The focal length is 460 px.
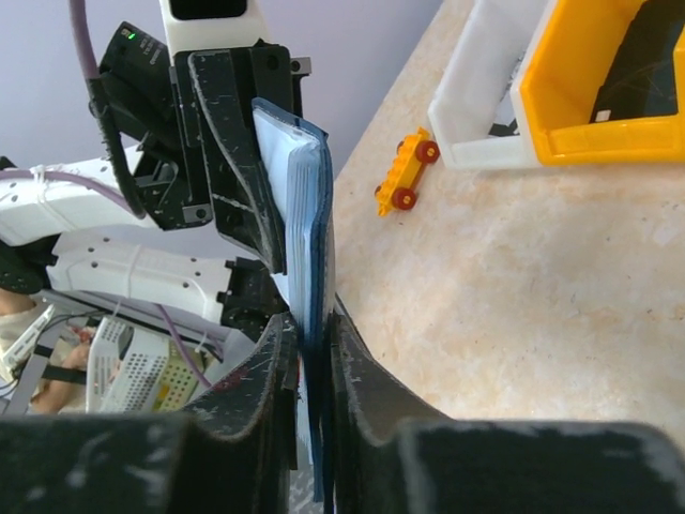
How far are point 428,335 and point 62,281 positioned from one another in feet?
1.30

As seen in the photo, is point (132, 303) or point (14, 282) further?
point (132, 303)

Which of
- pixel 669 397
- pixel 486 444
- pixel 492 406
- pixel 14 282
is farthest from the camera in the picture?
pixel 14 282

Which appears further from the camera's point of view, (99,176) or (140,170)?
(99,176)

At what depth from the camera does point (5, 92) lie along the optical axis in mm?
654

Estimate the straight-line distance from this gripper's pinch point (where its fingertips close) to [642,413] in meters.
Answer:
0.24

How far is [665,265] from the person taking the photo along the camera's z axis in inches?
11.88

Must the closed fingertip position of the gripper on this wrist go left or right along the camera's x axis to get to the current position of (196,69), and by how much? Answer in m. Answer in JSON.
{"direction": "left", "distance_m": 0.066}

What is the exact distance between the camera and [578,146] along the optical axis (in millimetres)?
348

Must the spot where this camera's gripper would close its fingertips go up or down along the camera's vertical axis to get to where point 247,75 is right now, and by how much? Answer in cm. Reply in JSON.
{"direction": "up", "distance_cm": 11.8}

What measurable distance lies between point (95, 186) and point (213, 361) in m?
0.62

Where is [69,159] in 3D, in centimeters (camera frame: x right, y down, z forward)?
(-43.2, -15.4, 71.2)

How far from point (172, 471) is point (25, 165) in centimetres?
83.5

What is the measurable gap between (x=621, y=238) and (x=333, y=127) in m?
0.58

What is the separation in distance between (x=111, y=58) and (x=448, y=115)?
313 mm

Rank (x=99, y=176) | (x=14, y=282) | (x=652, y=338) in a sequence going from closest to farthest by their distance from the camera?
(x=652, y=338)
(x=99, y=176)
(x=14, y=282)

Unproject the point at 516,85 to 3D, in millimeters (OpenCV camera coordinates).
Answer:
(137, -136, 369)

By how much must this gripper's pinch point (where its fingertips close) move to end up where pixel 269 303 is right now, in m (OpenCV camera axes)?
(-0.078, 0.033, 0.394)

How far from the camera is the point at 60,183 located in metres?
0.41

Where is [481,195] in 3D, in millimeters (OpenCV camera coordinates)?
(141, -63, 477)

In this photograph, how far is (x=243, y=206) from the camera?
251mm

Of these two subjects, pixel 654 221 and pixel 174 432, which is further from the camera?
pixel 654 221

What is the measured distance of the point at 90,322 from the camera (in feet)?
2.69

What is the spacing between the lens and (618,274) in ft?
1.07

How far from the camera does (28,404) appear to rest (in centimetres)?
74.7

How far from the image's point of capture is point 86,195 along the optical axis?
39.5cm

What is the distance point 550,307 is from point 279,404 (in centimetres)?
32.1
